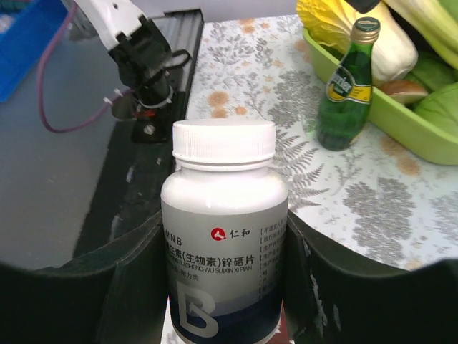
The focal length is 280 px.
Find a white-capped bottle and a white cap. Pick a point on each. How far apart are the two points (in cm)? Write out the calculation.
White-capped bottle: at (225, 202), depth ≈ 9.1 cm
White cap: at (222, 141), depth ≈ 9.1 cm
Gap across the image ≈ 2.0 cm
Depth gap = 9.1 − 9.1 = 0.0 cm
Total distance = √(gap across the image² + depth gap²) = √(2.0² + 0.0²) = 2.0 cm
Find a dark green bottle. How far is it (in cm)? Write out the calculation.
Position in the image: (344, 107)
Opposite edges: (331, 77), (371, 90)
Apparent size = √((371 − 331)² + (90 − 77)²) = 42 px
True size ≈ 5.0 cm
Depth = focal length × true size ÷ apparent size = 280 × 5.0 ÷ 42 = 33.3 cm
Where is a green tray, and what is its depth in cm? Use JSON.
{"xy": [430, 142], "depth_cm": 35.4}
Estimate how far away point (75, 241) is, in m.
0.41
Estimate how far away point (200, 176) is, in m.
0.10
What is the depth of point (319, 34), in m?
0.46
